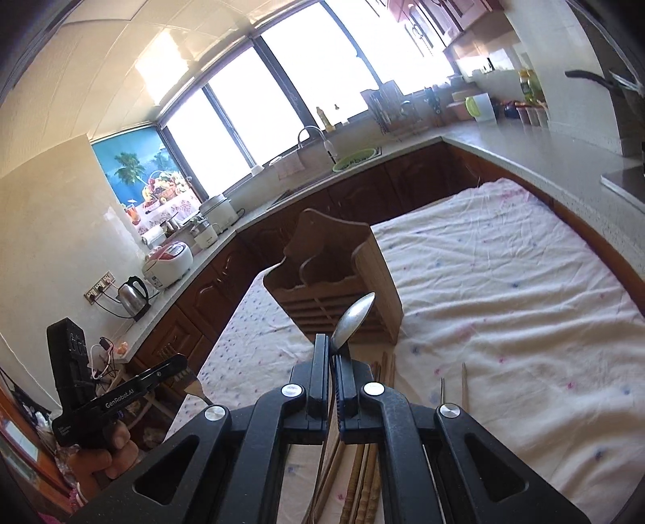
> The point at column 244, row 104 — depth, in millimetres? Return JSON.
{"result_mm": 1729}
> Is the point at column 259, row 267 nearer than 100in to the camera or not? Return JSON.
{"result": true}
